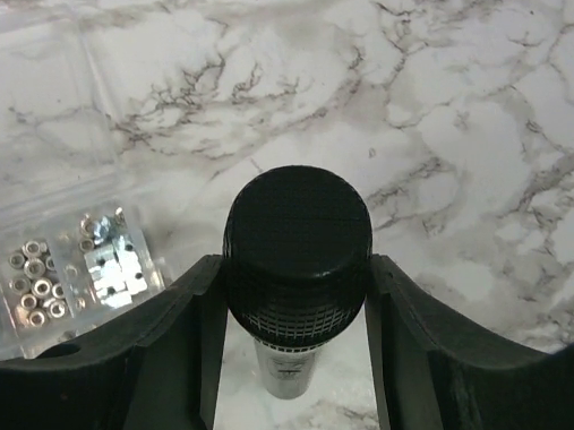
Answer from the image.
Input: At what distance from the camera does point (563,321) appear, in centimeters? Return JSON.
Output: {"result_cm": 33.8}
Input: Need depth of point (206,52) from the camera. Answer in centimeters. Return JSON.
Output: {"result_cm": 32.5}
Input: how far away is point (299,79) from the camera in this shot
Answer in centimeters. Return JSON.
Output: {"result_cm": 33.0}
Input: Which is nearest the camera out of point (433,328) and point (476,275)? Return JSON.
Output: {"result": "point (433,328)"}
